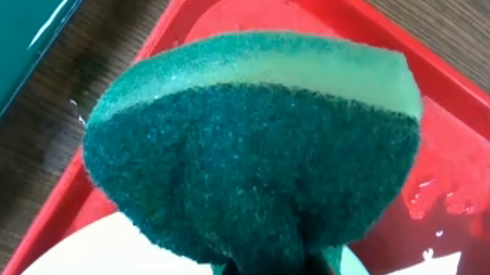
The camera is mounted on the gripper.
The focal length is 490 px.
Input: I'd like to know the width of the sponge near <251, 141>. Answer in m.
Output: 0.044 m
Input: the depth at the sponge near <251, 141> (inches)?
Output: 2.9 in
